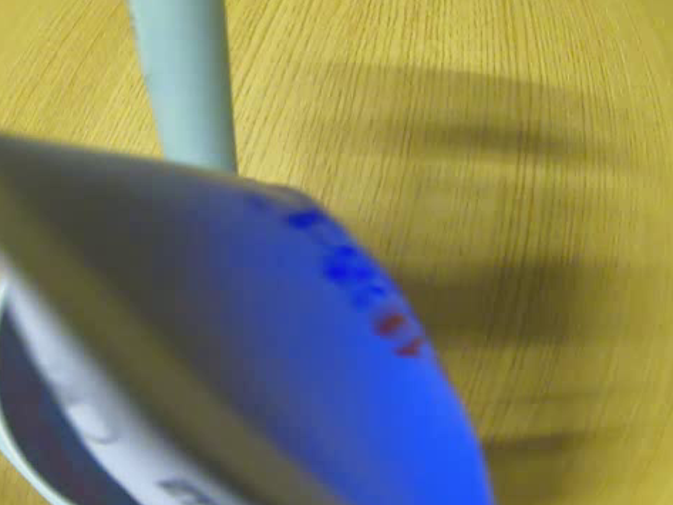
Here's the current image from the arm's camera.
What's the depth to the spot at (481, 229)? Answer in a sentence.
Answer: The distance from the camera to the spot at (481, 229) is 0.184 m.
Please tell me the depth of the spot at (508, 118) as seen from the camera. Answer in a sentence.
Answer: Seen from the camera, the spot at (508, 118) lies at a depth of 0.197 m.
distance from camera to the spot at (551, 157)? Answer in a sentence.
Answer: The depth at the spot at (551, 157) is 0.194 m.
The spot at (433, 209) — depth? Answer in a sentence.
Answer: From the lens, the spot at (433, 209) is about 0.184 m away.
I want to know how far the spot at (505, 133) is from the camera. Answer in a sentence.
Answer: The spot at (505, 133) sits 0.195 m from the camera.
At what distance from the camera does the spot at (336, 93) appear? Answer in a sentence.
Answer: The distance between the lens and the spot at (336, 93) is 0.194 m.
